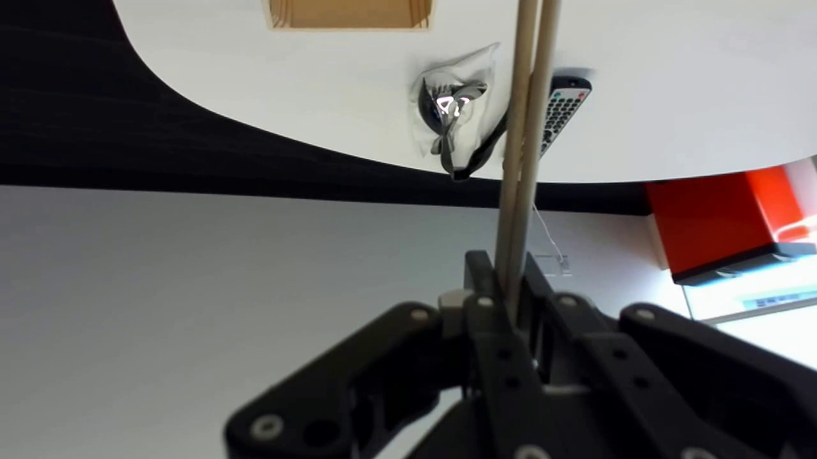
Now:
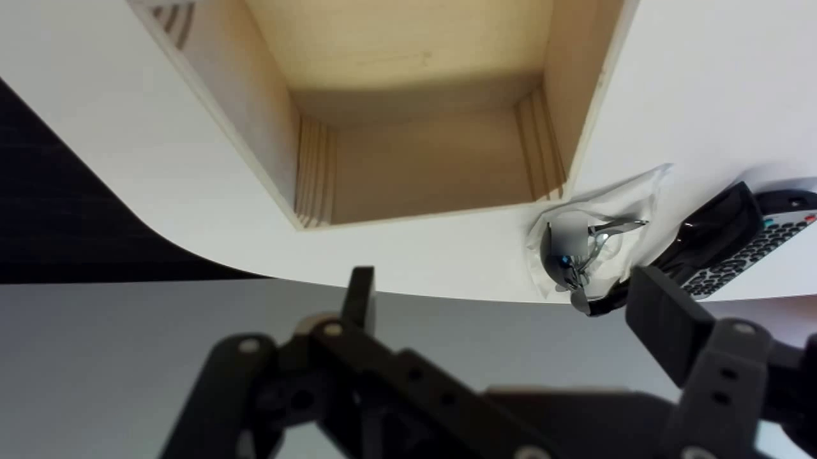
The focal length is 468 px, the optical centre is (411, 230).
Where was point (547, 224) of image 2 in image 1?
[424, 81]
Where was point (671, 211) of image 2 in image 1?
[503, 87]
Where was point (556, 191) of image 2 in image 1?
[425, 21]
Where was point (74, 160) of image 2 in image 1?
out of view
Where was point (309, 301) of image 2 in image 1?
[208, 215]
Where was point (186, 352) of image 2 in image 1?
[73, 255]
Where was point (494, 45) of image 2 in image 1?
out of view
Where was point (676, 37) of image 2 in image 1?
out of view
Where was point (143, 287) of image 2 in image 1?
[21, 187]
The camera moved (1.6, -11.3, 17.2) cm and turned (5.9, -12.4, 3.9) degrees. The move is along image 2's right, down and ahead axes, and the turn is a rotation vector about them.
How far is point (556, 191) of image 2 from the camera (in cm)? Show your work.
In image 1: (425, 21)
Lens distortion: small
Corrected for the turn = (425, 21) rotated by (-5.9, 12.4, -3.9) degrees = (513, 68)
Parallax in y = 68 − 191 = -123 px
Pixels from centre = 68 − 230 = -162 px
Depth = (focal length × move down − pixels from centre × move ahead) / parallax = (468 × (-11.3) − (-162) × 17.2) / (-123) = (-5288.4 − (-2786.4)) / (-123) = -2502 / (-123) = 20.3 cm
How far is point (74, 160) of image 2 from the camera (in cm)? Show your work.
In image 1: out of view, so can't triangulate
Depth by eye ≈ 136.8 cm
